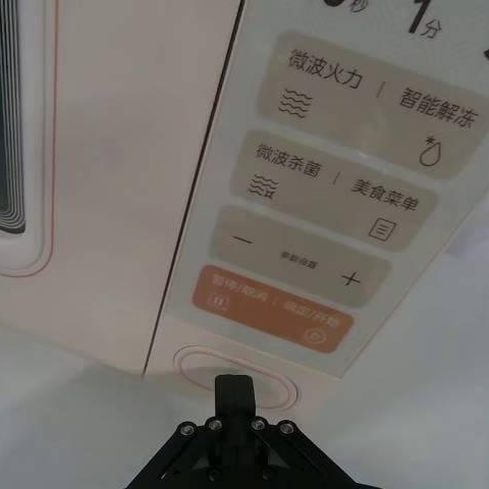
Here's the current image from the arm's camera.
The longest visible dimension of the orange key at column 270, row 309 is 2.3 in.
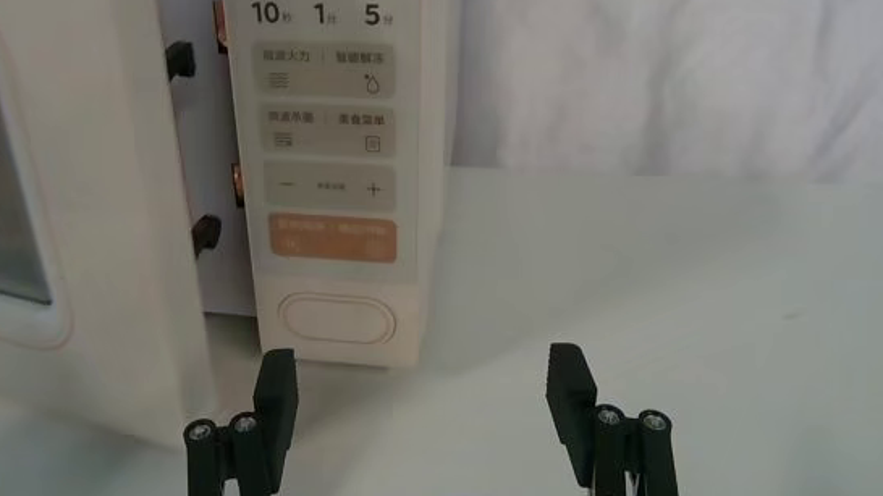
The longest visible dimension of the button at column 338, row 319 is 2.3 in.
